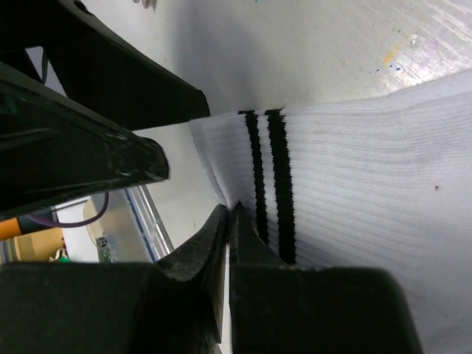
The picture puts the sock at a depth of 9cm.
The left/right displacement of the sock relative to the tool tip is 4cm to the right.
